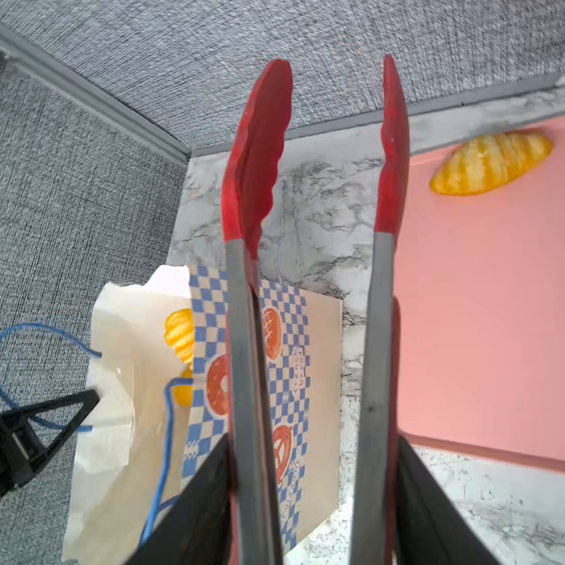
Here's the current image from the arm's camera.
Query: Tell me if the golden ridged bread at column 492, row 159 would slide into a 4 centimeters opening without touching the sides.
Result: nope
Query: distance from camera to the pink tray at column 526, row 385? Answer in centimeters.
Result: 35.8 centimeters
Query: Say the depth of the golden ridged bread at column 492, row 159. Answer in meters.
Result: 0.386 meters
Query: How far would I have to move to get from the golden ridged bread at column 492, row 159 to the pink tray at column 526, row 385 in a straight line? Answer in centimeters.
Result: 25.2 centimeters
